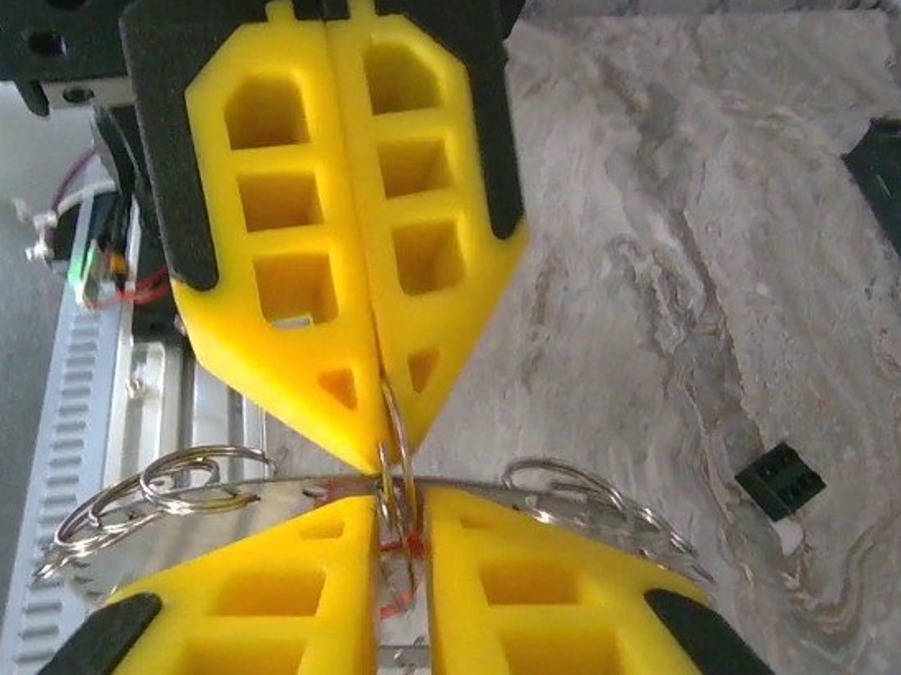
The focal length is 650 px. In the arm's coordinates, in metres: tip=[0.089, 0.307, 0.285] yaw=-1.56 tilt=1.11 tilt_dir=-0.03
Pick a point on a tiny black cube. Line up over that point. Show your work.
Tiny black cube: at (779, 481)
Spot straight below the gripper: (403, 524)
Error right in the picture ≈ 0.237 m
Error up in the picture ≈ 0.103 m
Picture right, in the arm's axes = (cos(yaw), sin(yaw)) = (cos(-1.56), sin(-1.56)) = (0.011, -1.000)
Picture up, in the arm's axes = (-sin(yaw), cos(yaw)) = (1.000, 0.011)
Move = error right × picture right + error up × picture up = 0.237 × (0.011, -1.000) + 0.103 × (1.000, 0.011) = (0.106, -0.236) m
New position = tip + move = (0.089, 0.307) + (0.106, -0.236) = (0.195, 0.071) m
Distance to move = √(0.106² + (-0.236)²) = 0.259 m
Already lined up (within 0.02 m)? 0.259 ≥ 0.02, so no
